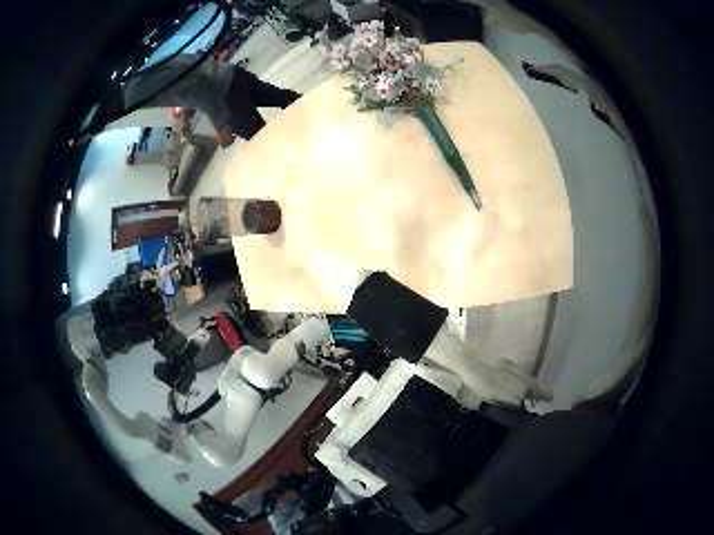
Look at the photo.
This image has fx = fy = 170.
Q1. Give the 3D distance separating the spot at (474, 335) and the spot at (317, 339). Tell me briefly.
A1. Roughly 108.2 cm.

Q2. Any table in view? (Y/N)
A2. Y

Q3. So how far is the spot at (262, 221) from the spot at (429, 246)? Tell me briefly.
A3. Looks like 47.7 cm.

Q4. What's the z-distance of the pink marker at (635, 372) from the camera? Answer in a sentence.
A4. This image doesn't seem to have a pink marker in it.

